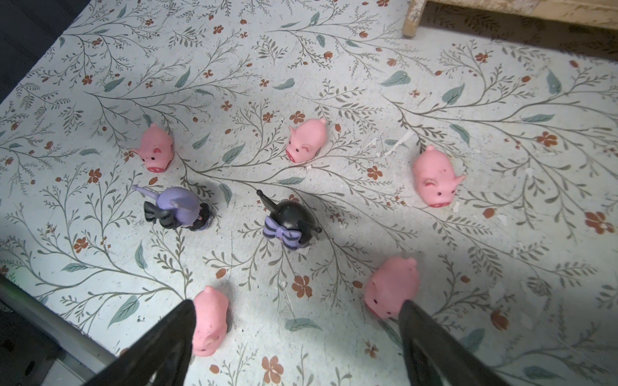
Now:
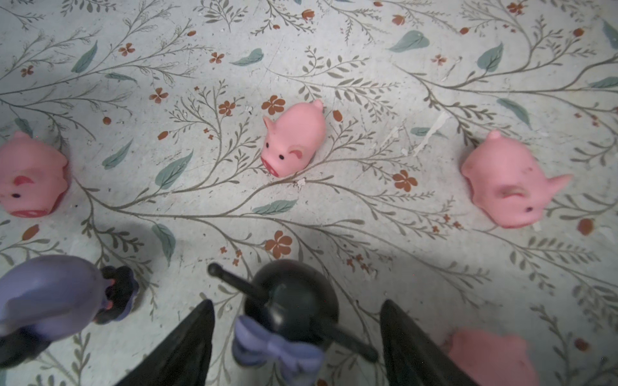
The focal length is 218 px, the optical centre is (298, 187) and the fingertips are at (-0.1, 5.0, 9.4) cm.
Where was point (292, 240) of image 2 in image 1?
[299, 200]
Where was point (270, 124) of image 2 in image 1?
[293, 130]
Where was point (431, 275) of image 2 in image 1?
[380, 229]
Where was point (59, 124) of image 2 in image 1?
[168, 119]
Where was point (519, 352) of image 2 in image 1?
[410, 264]
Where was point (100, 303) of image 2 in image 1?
[197, 215]
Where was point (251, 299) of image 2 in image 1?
[273, 212]
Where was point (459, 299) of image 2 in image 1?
[395, 245]
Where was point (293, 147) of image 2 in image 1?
[304, 145]
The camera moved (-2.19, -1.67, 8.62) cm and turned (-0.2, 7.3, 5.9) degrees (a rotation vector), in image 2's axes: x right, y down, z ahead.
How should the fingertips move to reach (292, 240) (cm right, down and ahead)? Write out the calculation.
In image 1: (299, 200)
Lens distortion: small
Without the rotation = (299, 200) rotated by (0.2, -7.3, -5.9) degrees = (272, 201)
Parallax in y = 201 - 240 = -39 px
Pixels from centre = 201 - 187 = 14 px
Depth = (focal length * move down - pixels from centre * move ahead) / parallax = (218 * (-1.67) - 14 * 8.62) / (-39) = (-364.06 - 120.68) / (-39) = -484.74 / (-39) = 12.4 cm
Right of the camera = (x - centre x) * depth / focal length = (292 - 298) * 12.4 / 218 = -0.3 cm
Down from the camera = (y - centre y) * depth / focal length = (240 - 187) * 12.4 / 218 = 3.0 cm
Offset = (right, down, depth) - fingertips = (-0.3, 3.0, 12.4) - (-0.1, 5.0, 9.4) = (-0.2, -2.0, 3.0) cm
Between the fingers? no
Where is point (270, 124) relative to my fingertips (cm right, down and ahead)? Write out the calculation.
In image 1: (293, 130)
Lens distortion: small, but non-square pixels can throw off triangulation
Estimated depth ≈ 12.4 cm
Right of the camera ≈ -1.5 cm
Down from the camera ≈ -3.3 cm
Offset = (right, down, depth) - fingertips = (-1.5, -3.3, 12.4) - (-0.1, 5.0, 9.4) = (-1.4, -8.3, 3.0) cm
Between the fingers? no
